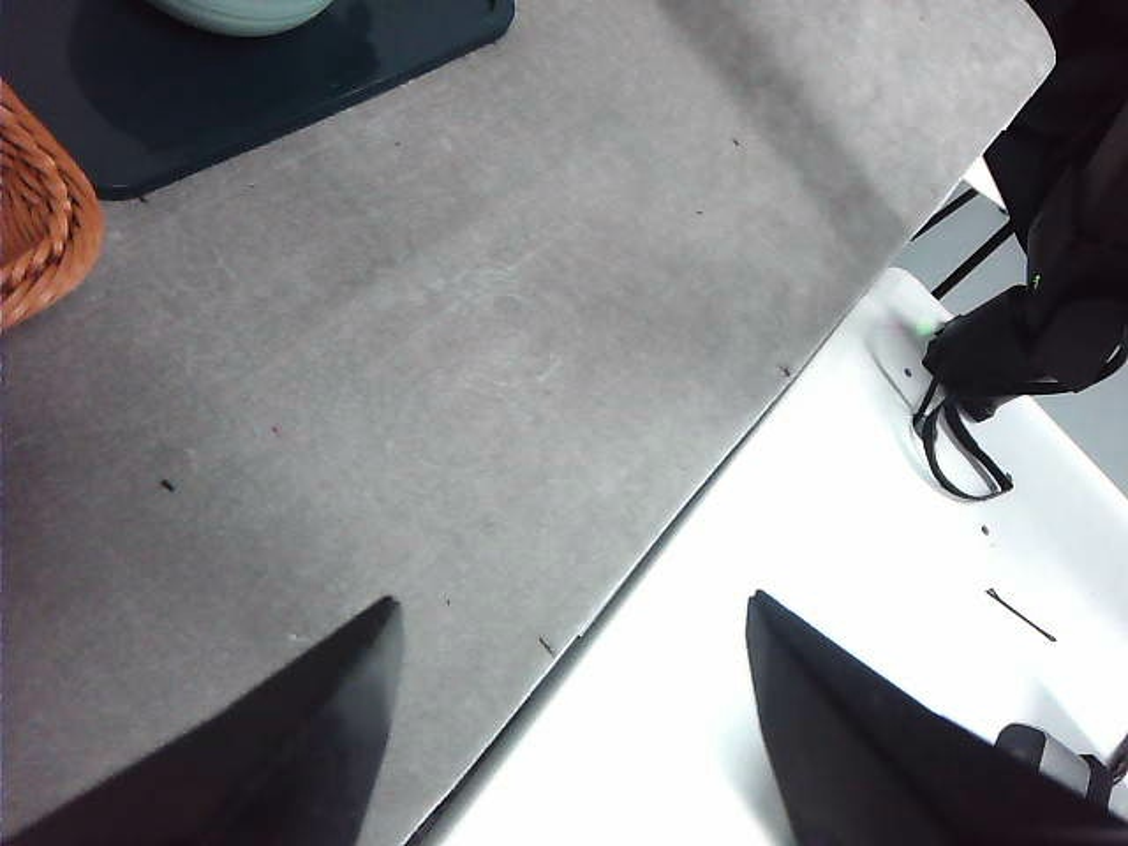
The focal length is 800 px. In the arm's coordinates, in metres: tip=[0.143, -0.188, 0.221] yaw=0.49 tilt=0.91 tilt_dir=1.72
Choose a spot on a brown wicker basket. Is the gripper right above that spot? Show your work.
Brown wicker basket: pixel (48, 203)
Going straight down, the gripper lands at: (358, 749)
Offset right in the image: about -0.125 m
Offset up in the image: about 0.147 m
Image right, in the arm's axes = (cos(yaw), sin(yaw)) = (cos(0.49), sin(0.49)) = (0.882, 0.471)
Image up, in the arm's axes = (-sin(yaw), cos(yaw)) = (-0.471, 0.882)
Move = offset right * image right + offset up * image up = -0.125 * (0.882, 0.471) + 0.147 * (-0.471, 0.882) = (-0.179, 0.071) m
Goal = tip + move = (0.143, -0.188) + (-0.179, 0.071) = (-0.036, -0.117) m
Distance to move = sqrt((-0.179)^2 + 0.071^2) = 0.193 m
Lined up (within 0.02 m)? 0.193 >= 0.02, so no
